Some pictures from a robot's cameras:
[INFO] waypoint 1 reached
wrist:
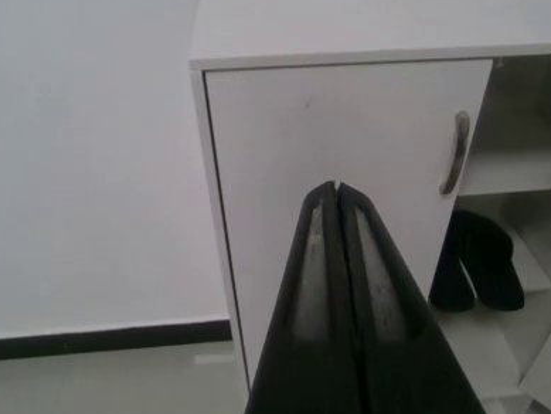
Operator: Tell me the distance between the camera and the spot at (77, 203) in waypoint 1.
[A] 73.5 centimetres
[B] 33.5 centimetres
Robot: A
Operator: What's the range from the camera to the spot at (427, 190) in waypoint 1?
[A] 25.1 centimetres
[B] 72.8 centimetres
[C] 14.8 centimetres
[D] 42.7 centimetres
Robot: D
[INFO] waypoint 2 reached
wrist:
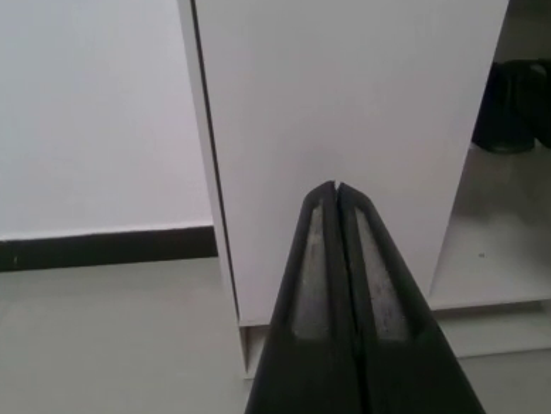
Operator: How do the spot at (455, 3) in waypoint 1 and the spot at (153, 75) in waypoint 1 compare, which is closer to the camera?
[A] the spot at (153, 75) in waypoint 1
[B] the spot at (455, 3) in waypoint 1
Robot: B
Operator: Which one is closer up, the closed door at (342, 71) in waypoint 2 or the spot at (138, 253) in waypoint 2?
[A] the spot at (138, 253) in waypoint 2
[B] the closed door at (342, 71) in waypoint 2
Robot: B
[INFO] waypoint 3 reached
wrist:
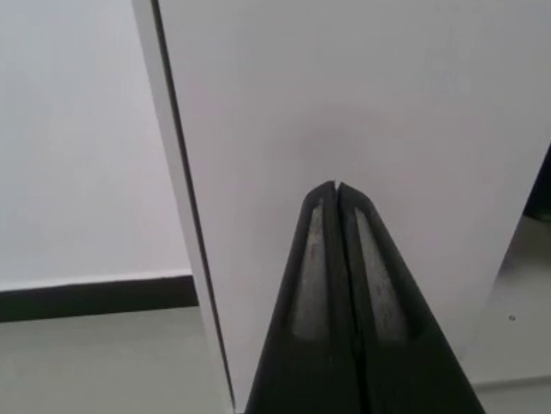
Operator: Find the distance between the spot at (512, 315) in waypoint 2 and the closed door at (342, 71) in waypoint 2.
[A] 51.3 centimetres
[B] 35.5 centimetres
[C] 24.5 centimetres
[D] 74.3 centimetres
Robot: A
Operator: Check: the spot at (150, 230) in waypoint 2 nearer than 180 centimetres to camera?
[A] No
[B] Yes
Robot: B
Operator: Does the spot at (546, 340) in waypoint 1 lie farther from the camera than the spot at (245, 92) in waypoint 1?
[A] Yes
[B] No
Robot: A
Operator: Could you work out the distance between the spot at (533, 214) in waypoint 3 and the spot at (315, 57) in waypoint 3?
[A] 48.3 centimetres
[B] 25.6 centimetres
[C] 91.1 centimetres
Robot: B
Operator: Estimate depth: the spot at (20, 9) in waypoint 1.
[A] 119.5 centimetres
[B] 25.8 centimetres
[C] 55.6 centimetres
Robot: C
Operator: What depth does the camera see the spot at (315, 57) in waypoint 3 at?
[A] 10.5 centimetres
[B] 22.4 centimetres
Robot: B
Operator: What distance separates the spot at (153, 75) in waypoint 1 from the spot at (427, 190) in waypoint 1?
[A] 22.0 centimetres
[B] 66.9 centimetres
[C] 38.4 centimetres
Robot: C
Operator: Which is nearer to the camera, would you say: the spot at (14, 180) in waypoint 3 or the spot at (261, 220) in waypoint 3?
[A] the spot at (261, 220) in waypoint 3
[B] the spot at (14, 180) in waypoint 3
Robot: A
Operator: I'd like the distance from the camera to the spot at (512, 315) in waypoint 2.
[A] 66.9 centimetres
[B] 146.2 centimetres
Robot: A
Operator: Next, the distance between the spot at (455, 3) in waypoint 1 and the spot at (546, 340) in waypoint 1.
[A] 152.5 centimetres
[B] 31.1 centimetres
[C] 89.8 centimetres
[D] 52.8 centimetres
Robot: D
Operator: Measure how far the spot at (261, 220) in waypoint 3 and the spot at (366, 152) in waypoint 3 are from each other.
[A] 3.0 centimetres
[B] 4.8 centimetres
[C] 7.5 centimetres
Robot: C
